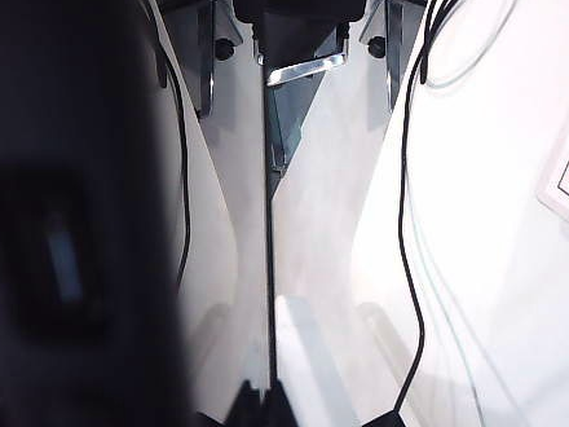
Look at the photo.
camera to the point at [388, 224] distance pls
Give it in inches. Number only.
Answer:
19
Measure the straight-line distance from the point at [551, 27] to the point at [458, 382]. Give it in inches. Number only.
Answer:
9
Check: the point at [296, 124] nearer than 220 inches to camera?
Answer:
Yes.
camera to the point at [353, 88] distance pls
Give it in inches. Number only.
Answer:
84
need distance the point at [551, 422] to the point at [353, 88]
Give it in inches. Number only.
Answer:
76
